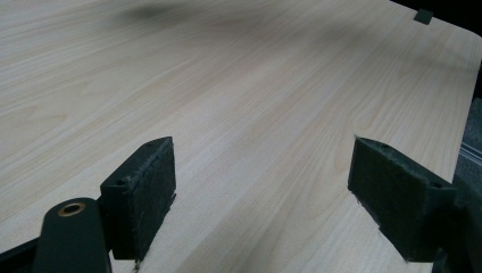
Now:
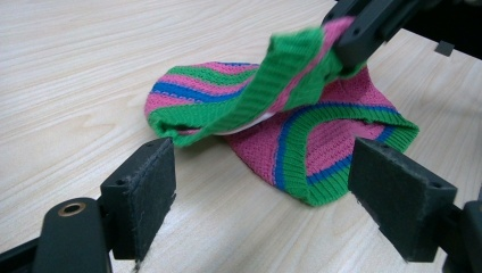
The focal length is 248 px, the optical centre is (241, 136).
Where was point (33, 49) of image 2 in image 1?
out of view
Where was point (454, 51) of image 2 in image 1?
[433, 19]
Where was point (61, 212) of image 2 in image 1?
on the gripper
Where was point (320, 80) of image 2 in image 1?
moved
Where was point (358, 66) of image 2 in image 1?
moved
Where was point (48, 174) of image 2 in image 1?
out of view
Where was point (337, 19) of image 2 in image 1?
moved
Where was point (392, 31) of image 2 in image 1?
moved
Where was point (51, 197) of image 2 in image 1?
out of view
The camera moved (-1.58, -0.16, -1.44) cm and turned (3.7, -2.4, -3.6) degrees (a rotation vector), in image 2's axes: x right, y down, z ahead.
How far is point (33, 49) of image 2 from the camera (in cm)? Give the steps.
Same point in image 1: out of view, so can't triangulate
Depth ~ 24.3 cm
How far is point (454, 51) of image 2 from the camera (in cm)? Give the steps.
Same point in image 1: (433, 19)
Lens distortion: small
With the camera's turn undone = (433, 19) rotated by (-3.7, 2.4, 3.6) degrees = (451, 47)
Shift in y = 47 - 51 = -4 px, too small to triangulate
Depth ~ 36.1 cm
